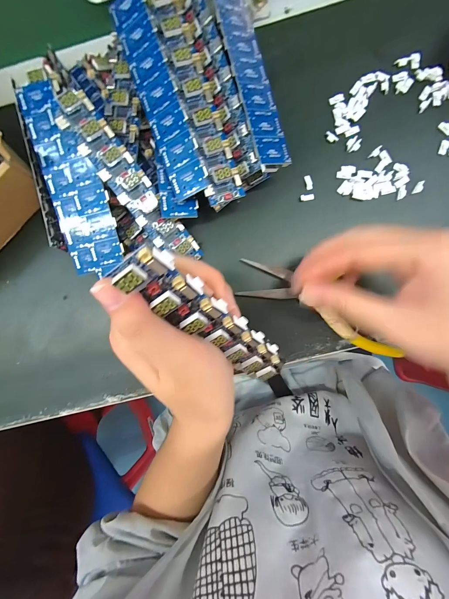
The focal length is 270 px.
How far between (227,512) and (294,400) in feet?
0.579

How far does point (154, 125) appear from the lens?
20.1cm

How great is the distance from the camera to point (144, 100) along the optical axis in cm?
20.0

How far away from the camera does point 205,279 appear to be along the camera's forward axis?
0.145 m

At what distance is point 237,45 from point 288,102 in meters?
0.063

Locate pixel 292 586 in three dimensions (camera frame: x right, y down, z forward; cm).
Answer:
(4.3, 18.3, 17.0)

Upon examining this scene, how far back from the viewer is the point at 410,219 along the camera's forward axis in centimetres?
24.1

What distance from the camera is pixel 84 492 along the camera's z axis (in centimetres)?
53.4

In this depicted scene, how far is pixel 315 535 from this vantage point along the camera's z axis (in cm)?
19.7

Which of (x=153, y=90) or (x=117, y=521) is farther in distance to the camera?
(x=117, y=521)

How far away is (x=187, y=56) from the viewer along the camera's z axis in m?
0.188

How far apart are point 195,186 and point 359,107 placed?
16.6 centimetres

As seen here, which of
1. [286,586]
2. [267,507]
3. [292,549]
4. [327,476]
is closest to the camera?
[286,586]

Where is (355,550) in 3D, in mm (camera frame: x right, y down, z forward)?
(85, 163, 173)

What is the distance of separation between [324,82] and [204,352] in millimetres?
262

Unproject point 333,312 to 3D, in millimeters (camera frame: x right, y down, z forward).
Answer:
(70, 8, 171)

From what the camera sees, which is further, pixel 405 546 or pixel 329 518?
pixel 329 518

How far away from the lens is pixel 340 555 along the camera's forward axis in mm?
172

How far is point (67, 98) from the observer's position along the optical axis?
18.6 centimetres

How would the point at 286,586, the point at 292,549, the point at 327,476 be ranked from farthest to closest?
1. the point at 327,476
2. the point at 292,549
3. the point at 286,586

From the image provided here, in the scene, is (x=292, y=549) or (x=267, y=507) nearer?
(x=292, y=549)

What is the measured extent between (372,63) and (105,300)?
0.301 metres

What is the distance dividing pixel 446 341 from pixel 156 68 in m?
0.260
